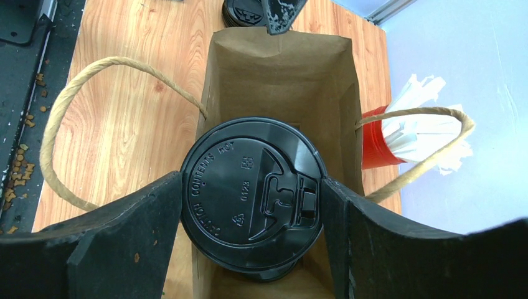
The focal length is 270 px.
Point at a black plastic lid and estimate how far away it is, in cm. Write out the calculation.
Pixel: (253, 170)
Opposite edges: (244, 272), (259, 117)
Apparent size = √((259 - 244)² + (272 - 117)²) = 156 px
Actual size ≈ 8.3 cm
Distance from the camera = focal length × actual size / apparent size = 270 × 8.3 / 156 = 14.4 cm
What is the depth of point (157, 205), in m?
0.11
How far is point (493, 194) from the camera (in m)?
0.51
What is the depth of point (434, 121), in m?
0.45
